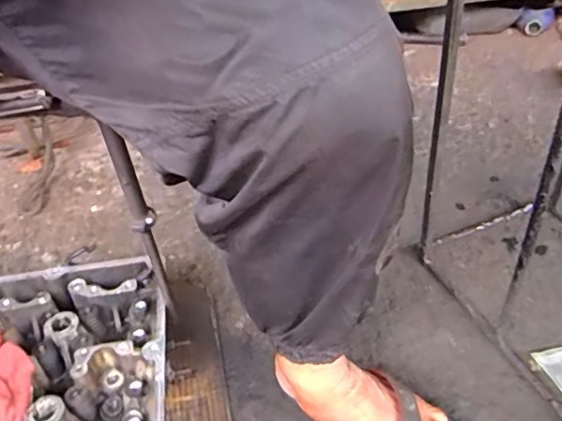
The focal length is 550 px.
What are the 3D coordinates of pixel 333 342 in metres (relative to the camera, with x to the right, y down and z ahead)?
(0.044, 0.111, 0.458)

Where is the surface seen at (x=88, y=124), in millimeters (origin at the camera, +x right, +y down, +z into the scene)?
(-384, -172, 1109)

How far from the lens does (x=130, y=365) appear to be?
551mm

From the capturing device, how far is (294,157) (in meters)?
0.283

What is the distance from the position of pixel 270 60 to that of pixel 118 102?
0.098 m

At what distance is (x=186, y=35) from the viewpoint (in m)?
0.266

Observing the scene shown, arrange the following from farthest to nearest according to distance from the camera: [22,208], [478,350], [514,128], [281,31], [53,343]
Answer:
[514,128]
[22,208]
[478,350]
[53,343]
[281,31]

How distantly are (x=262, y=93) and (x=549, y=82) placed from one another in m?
1.058

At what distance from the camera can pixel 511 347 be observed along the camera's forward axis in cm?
66.1

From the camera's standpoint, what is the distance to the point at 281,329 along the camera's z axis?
47.2 centimetres

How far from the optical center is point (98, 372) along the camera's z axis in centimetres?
55.7

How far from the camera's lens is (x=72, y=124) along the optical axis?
1.108 meters

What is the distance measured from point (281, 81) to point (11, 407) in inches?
16.91

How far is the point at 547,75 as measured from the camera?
115.4cm

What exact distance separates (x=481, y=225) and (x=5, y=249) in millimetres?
733

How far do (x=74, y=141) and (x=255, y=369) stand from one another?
65.1 centimetres

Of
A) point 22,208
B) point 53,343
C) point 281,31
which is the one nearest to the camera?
point 281,31

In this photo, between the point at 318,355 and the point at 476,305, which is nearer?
the point at 318,355

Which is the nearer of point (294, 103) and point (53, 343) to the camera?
point (294, 103)

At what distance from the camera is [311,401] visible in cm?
55.4

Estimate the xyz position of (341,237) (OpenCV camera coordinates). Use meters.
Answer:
(0.039, 0.018, 0.357)

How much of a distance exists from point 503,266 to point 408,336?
0.197 m

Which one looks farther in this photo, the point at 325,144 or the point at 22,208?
the point at 22,208
